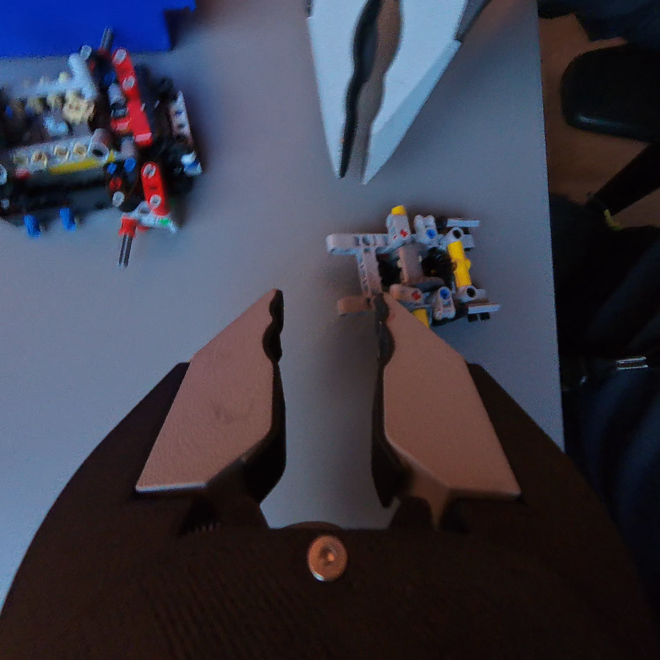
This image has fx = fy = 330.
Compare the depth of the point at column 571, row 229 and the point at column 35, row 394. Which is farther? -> the point at column 571, row 229
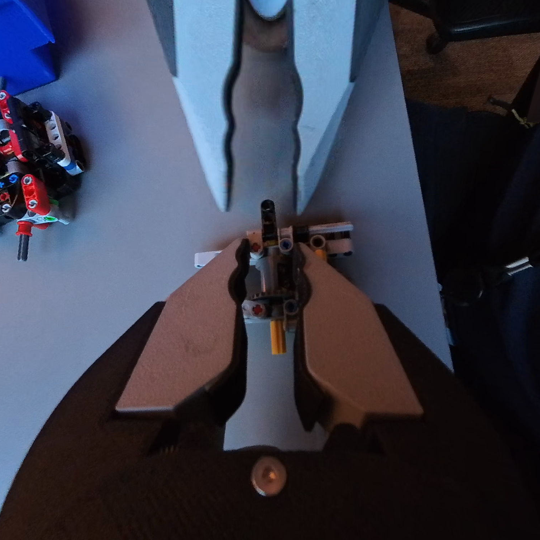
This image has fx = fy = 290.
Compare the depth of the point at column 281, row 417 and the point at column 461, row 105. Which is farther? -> the point at column 461, row 105
